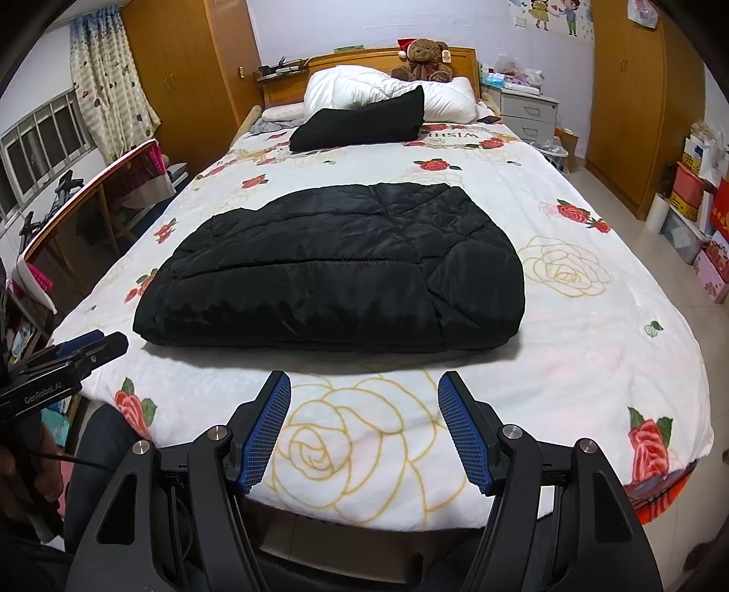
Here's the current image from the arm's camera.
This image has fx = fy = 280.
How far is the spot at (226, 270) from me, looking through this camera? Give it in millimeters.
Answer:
270mm
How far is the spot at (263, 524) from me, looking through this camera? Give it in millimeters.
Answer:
500mm
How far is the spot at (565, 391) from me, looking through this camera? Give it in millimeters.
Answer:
201mm
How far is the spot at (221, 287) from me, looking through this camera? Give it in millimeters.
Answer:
259mm
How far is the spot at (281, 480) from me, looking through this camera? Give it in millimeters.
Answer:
195mm
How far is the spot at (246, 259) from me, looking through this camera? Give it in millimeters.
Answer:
267mm
